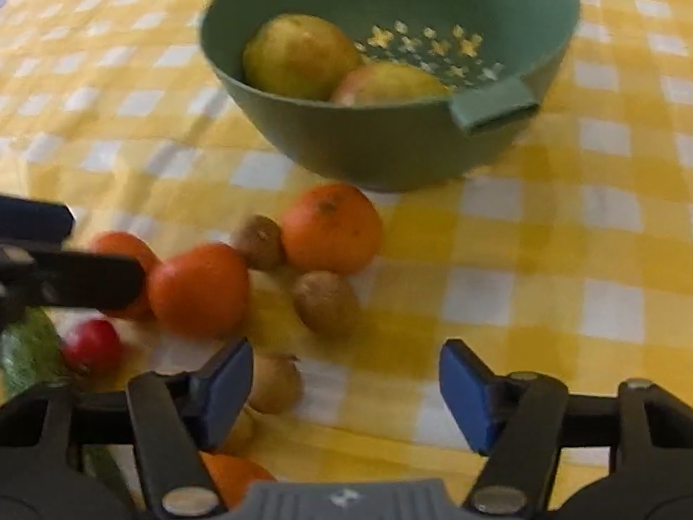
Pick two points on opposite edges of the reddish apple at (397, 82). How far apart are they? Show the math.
Real size ≈ 4.7 cm
Opposite edges: (339, 86), (439, 80)
Apparent size = √((439 - 339)² + (86 - 80)²) = 100 px
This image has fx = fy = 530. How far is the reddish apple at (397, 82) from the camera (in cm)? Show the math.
Depth = focal length · real size / apparent size = 530 · 4.7 / 100 = 24.9 cm
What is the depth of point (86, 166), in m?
0.321
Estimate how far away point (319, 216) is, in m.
0.223
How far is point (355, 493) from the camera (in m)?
0.057
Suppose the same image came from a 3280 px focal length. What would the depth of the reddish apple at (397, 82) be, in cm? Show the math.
Depth = focal length · real size / apparent size = 3280 · 4.7 / 100 = 154.2 cm
